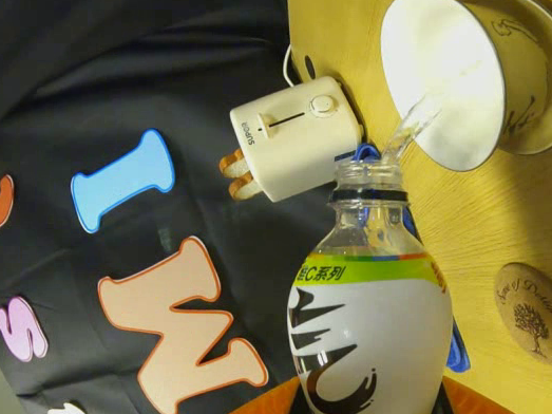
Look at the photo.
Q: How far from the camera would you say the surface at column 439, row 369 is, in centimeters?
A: 9.0 cm from the camera.
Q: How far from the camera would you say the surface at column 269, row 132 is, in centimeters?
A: 41.2 cm from the camera.
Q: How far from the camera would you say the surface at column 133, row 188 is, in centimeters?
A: 73.7 cm from the camera.
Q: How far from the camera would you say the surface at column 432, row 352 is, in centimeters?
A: 8.6 cm from the camera.
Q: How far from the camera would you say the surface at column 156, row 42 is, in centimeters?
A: 74.4 cm from the camera.
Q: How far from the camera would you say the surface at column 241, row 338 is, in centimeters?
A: 59.4 cm from the camera.
